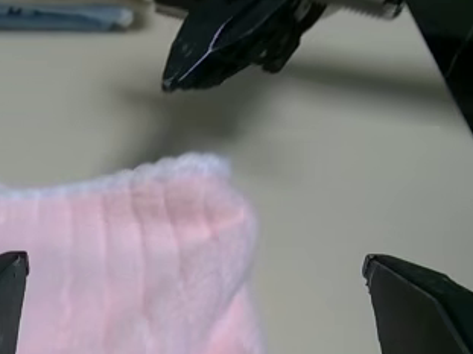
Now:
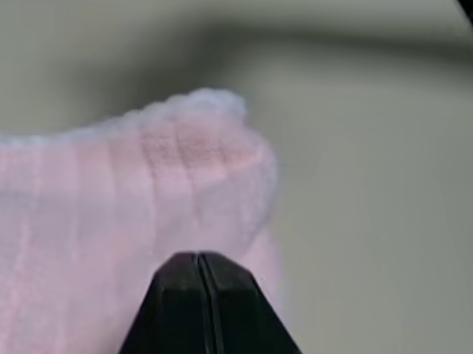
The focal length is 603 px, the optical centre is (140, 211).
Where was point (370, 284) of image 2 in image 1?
[346, 334]
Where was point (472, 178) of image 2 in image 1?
[443, 233]
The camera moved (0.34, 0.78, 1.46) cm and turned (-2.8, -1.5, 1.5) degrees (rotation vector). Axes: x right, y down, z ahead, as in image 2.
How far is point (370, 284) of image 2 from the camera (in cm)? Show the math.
In image 1: (346, 334)
Lens distortion: small
Corrected for the turn = (346, 334) rotated by (2.8, 1.5, -1.5) degrees = (365, 299)
Parallax in y = 299 - 284 = 15 px
Pixels from centre = 299 - 211 = 88 px
Depth = (focal length · move down - pixels from centre · move ahead) / parallax = (603 · 0.78 - 88 · 1.46) / 15 = (470.34 - 128.48) / 15 = 341.86 / 15 = 22.8 cm
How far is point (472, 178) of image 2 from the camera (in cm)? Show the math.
In image 1: (443, 233)
Lens distortion: small
Corrected for the turn = (443, 233) rotated by (2.8, 1.5, -1.5) degrees = (463, 195)
Parallax in y = 195 - 178 = 17 px
Pixels from centre = 195 - 211 = -16 px
Depth = (focal length · move down - pixels from centre · move ahead) / parallax = (603 · 0.78 - (-16) · 1.46) / 17 = (470.34 - (-23.36)) / 17 = 493.7 / 17 = 29.0 cm
